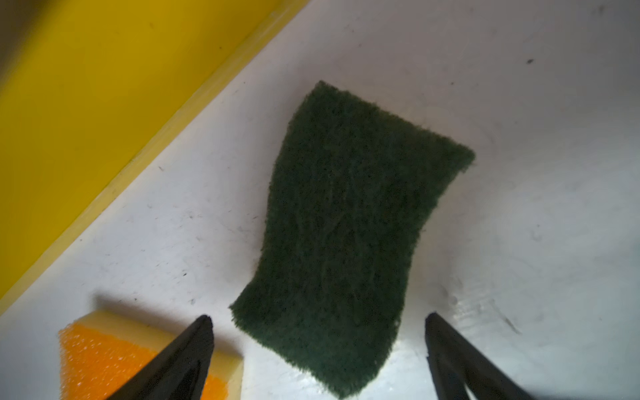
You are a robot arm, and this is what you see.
Is it wrong to say that the orange-topped sponge seen at 110,345 sits left of the dark green sponge seen at 365,171 from the camera's point of view?

No.

If a line-scan sensor read this frame column by column starting from the left edge, which would it capture first, the dark green sponge seen at 365,171 or the orange-topped sponge seen at 110,345?

The orange-topped sponge.

To touch the dark green sponge seen at 365,171, would the camera have to travel farther than the orange-topped sponge seen at 110,345 is from it?

No.

